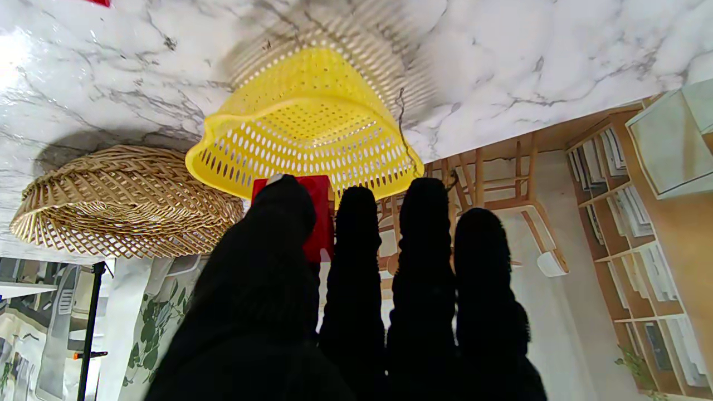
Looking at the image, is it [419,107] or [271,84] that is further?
[419,107]

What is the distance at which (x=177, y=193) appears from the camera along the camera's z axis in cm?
30.9

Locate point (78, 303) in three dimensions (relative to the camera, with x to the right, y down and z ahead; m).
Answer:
(-1.186, 0.394, 1.309)

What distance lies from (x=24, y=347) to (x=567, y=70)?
2.58 meters

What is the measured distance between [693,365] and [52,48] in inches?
34.50

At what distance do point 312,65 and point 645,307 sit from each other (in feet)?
2.26

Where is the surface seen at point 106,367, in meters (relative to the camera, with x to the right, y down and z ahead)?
(-0.953, 0.605, 1.171)

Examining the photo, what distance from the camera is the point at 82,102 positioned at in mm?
254

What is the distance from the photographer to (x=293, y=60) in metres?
0.20

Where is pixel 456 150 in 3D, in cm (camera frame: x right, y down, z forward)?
(12.7, -7.5, 36.3)

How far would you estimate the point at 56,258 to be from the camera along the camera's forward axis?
0.81 metres

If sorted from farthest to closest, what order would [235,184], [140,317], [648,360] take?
[140,317] → [648,360] → [235,184]

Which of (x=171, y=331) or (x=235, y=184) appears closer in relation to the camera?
(x=235, y=184)

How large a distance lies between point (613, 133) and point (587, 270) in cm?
31.1

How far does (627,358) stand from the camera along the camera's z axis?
502 mm

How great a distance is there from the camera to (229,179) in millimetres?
272

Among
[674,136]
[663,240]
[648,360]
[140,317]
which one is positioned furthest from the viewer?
[140,317]

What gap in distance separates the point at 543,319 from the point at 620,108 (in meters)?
0.49

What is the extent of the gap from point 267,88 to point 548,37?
0.20 m

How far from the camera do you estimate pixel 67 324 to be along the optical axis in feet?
4.43

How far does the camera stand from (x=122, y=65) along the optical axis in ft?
0.72

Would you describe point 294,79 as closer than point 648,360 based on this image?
Yes

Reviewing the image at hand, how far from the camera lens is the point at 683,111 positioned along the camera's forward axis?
2.001 feet
